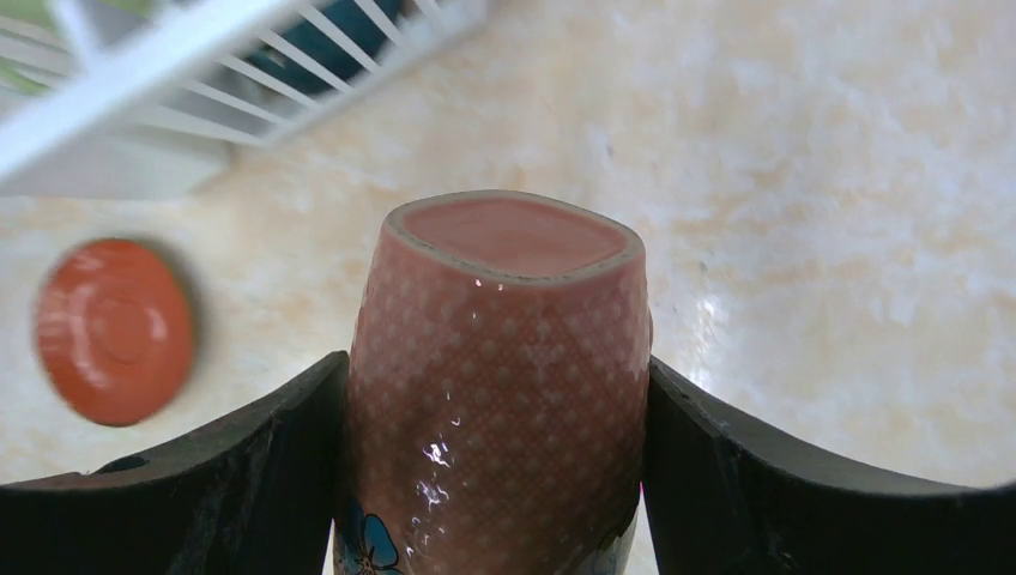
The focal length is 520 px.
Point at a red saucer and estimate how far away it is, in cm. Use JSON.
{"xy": [114, 324], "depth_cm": 33.6}
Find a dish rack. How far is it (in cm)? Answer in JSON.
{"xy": [135, 92], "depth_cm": 17.7}
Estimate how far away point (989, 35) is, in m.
0.263
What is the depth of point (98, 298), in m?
0.334
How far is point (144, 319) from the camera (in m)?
0.331
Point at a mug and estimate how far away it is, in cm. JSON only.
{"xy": [499, 359], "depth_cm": 8.6}
